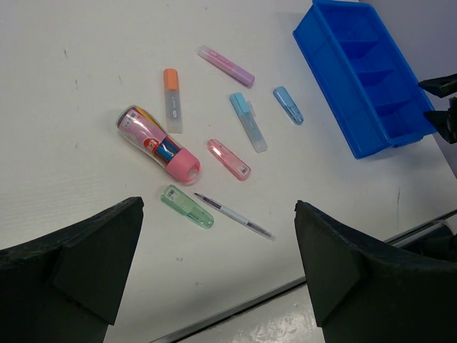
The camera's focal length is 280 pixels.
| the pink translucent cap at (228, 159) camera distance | 453 mm |
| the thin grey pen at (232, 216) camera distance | 430 mm |
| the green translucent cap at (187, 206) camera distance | 399 mm |
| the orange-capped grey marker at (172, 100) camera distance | 452 mm |
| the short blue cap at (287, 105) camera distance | 546 mm |
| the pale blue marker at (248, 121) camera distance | 495 mm |
